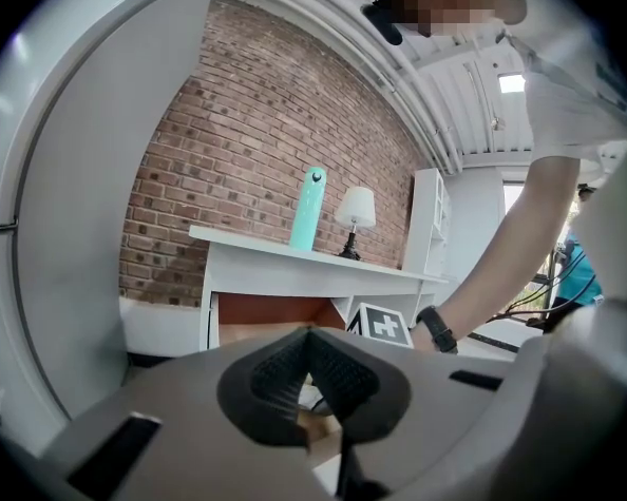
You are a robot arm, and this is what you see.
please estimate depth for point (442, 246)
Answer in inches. about 72.6 in
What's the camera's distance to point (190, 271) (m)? about 0.586 m
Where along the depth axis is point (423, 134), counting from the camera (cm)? about 156.4 cm
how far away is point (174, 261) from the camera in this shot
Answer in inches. about 21.4 in
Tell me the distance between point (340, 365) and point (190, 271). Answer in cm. about 75.3 cm
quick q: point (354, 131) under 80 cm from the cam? no
